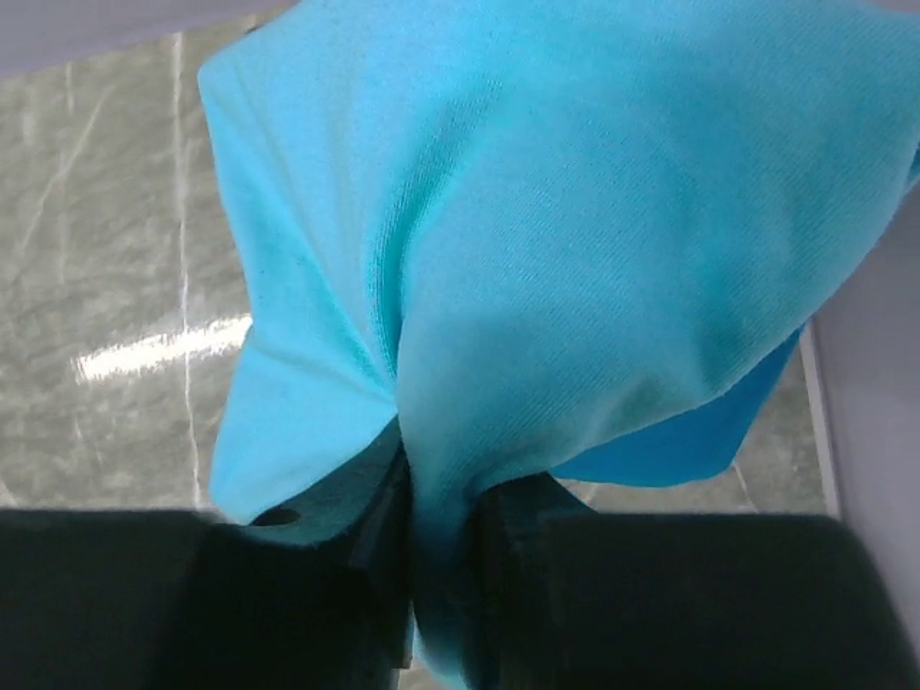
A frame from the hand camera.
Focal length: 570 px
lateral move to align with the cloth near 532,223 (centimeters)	1.5 to the right
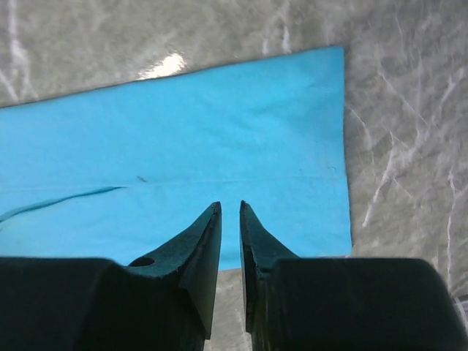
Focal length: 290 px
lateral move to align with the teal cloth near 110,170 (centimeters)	12.1 to the left
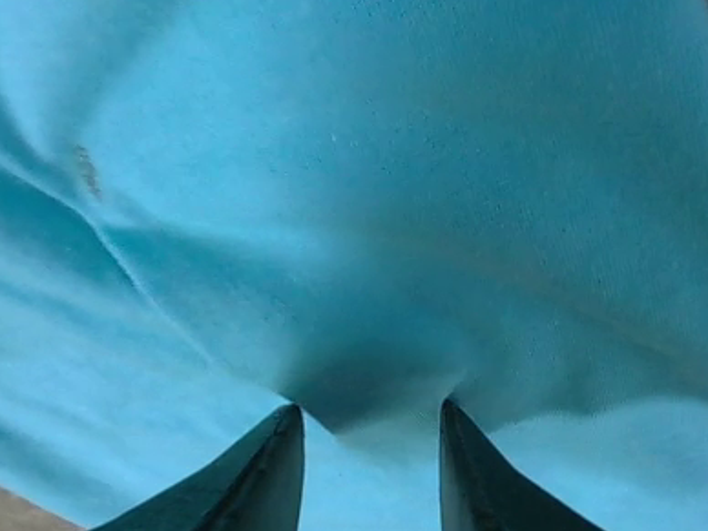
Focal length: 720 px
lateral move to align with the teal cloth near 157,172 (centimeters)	3.2 to the left
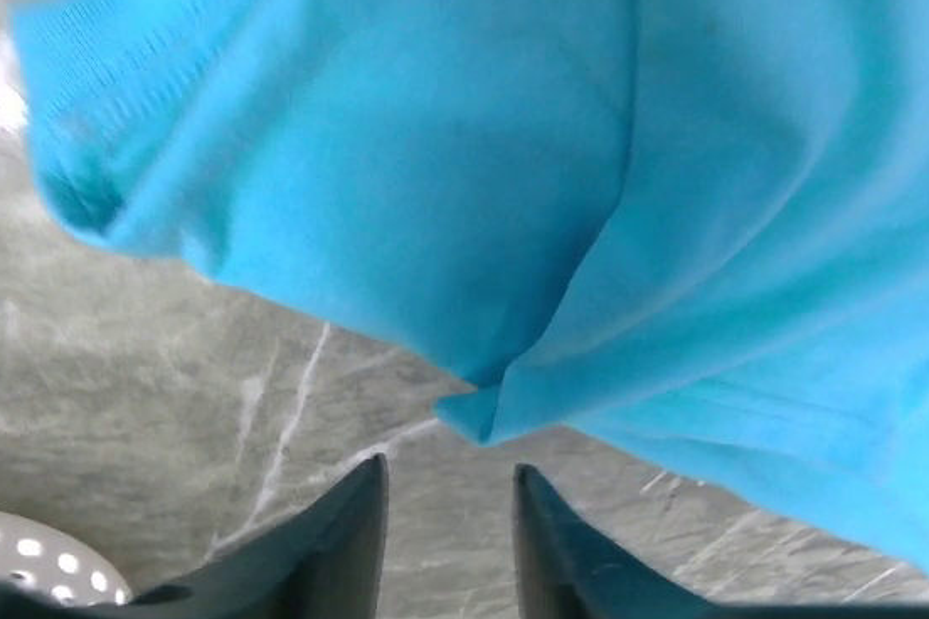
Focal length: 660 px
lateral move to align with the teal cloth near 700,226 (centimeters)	5.8 to the right
